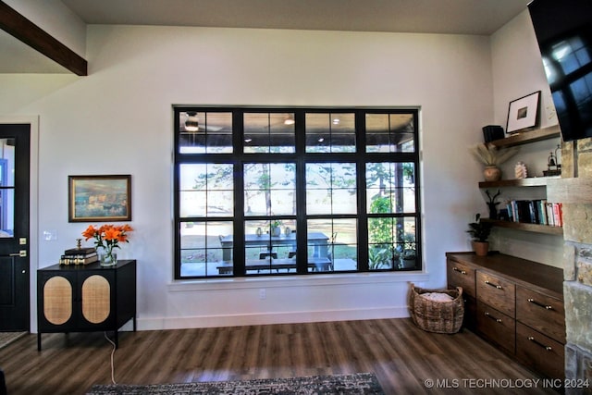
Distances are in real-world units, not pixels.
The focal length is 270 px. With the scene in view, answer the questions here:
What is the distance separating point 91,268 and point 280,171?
88.7 inches

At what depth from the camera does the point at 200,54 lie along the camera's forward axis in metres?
3.29

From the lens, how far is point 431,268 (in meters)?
3.46

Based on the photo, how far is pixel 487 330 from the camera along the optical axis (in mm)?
2805

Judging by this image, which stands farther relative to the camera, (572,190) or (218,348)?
(218,348)

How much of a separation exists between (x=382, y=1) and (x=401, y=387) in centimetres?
362

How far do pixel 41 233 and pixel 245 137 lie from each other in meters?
2.57

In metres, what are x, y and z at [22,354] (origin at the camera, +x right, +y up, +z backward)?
(-2.64, -1.52, -2.65)

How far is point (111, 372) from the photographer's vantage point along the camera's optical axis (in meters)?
2.37

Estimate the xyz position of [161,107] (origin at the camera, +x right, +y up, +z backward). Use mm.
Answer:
(-1595, 1063, -3252)

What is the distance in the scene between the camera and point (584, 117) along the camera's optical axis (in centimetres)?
173

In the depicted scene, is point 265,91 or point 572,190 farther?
point 265,91

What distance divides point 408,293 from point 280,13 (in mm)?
3632

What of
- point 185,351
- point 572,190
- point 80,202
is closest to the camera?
point 572,190

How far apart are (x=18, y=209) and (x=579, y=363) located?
17.4ft

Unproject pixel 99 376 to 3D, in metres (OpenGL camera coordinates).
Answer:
(-1.66, -1.51, -2.31)

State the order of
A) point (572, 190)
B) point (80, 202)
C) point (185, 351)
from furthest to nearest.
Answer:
point (80, 202) > point (185, 351) > point (572, 190)

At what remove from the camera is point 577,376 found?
1806 millimetres

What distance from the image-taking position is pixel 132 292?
10.1 ft

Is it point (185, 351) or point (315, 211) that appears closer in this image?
point (185, 351)

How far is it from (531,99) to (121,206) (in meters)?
4.77

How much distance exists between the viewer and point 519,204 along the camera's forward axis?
118 inches

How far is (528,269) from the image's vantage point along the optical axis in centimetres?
275
